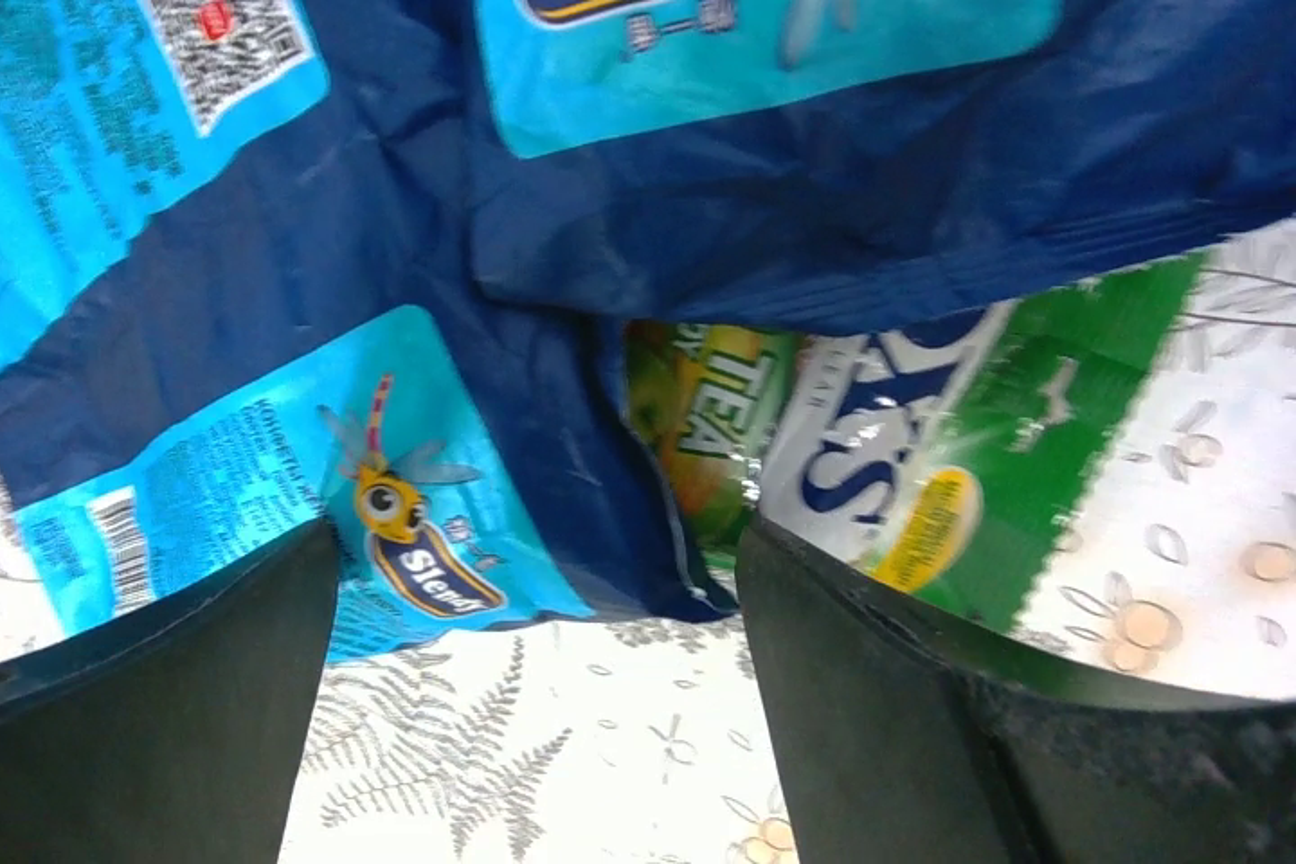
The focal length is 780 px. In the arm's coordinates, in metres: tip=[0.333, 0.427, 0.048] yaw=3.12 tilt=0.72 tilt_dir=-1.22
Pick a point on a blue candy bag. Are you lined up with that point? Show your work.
Blue candy bag: pixel (153, 197)
Going straight down, the gripper lands at: (536, 536)
Error right in the image ≈ -0.072 m
Error up in the image ≈ 0.064 m
Image right, in the arm's axes = (cos(yaw), sin(yaw)) = (cos(3.12), sin(3.12)) = (-1.000, 0.022)
Image up, in the arm's axes = (-sin(yaw), cos(yaw)) = (-0.022, -1.000)
Move = error right × image right + error up × image up = -0.072 × (-1.000, 0.022) + 0.064 × (-0.022, -1.000) = (0.071, -0.066) m
Goal = tip + move = (0.333, 0.427) + (0.071, -0.066) = (0.404, 0.361) m
Distance to move = √(0.071² + (-0.066)²) = 0.097 m
Lined up (within 0.02 m)? 0.097 ≥ 0.02, so no
